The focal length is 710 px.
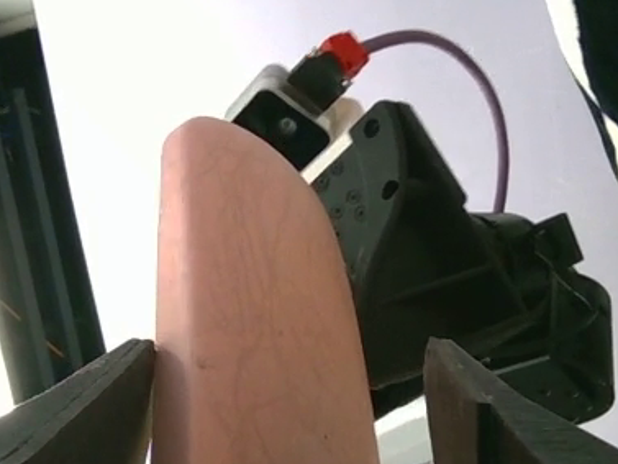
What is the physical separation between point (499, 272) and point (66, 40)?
923mm

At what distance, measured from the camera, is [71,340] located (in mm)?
3200

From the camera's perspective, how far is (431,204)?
0.830 feet

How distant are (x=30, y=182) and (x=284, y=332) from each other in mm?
3283

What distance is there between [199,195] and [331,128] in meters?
0.186

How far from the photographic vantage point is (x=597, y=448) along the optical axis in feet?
0.283

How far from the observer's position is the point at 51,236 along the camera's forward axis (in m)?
3.181

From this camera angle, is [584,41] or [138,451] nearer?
[138,451]

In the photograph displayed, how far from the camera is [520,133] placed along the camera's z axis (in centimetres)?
79.5

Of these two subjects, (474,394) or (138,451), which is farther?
(138,451)

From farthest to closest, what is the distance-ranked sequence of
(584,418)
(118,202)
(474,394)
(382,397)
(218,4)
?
1. (118,202)
2. (218,4)
3. (584,418)
4. (382,397)
5. (474,394)

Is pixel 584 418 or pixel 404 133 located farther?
pixel 584 418

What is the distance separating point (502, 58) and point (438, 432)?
2.363 ft

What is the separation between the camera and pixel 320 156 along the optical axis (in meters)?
0.317

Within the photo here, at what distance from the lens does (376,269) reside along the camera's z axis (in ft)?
0.733

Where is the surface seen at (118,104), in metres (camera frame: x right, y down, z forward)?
(-0.267, -0.179, 1.003)

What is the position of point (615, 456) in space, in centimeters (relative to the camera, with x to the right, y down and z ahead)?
(3.7, 2.7, 8.4)

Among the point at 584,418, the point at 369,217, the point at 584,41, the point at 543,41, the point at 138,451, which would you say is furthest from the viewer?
the point at 543,41

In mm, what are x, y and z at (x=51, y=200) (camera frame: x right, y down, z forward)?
(-1148, -136, 3166)

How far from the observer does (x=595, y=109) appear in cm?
54.4

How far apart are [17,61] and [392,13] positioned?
9.125ft

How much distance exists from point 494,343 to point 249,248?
0.130 meters

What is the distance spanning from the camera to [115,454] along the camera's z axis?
0.114 meters
